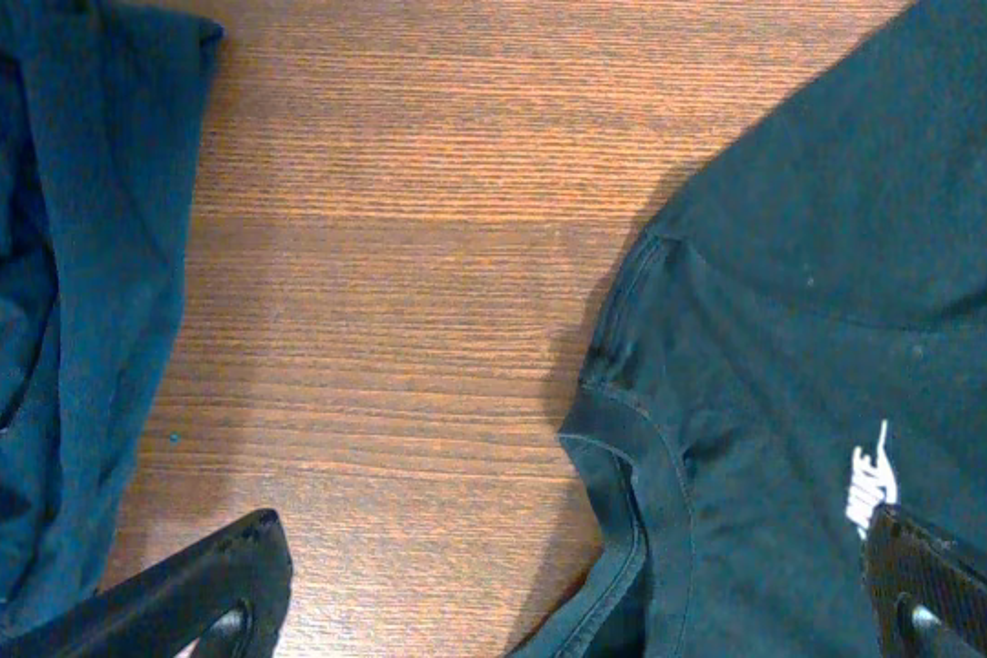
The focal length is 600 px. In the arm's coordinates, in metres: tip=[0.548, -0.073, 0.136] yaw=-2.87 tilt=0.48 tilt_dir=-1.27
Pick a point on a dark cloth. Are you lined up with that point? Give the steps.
Dark cloth: pixel (101, 63)
Where the gripper would land: (584, 423)
Offset right in the image ≈ -0.170 m
Offset up in the image ≈ 0.128 m
Image right, in the arm's axes = (cos(yaw), sin(yaw)) = (cos(-2.87), sin(-2.87)) = (-0.963, -0.268)
Image up, in the arm's axes = (-sin(yaw), cos(yaw)) = (0.268, -0.963)
Move = offset right × image right + offset up × image up = -0.170 × (-0.963, -0.268) + 0.128 × (0.268, -0.963) = (0.198, -0.078) m
Target = tip + move = (0.548, -0.073) + (0.198, -0.078) = (0.746, -0.151) m
Length of the move = √(0.198² + (-0.078)²) = 0.213 m
Lined up (within 0.02 m)? 0.213 ≥ 0.02, so no
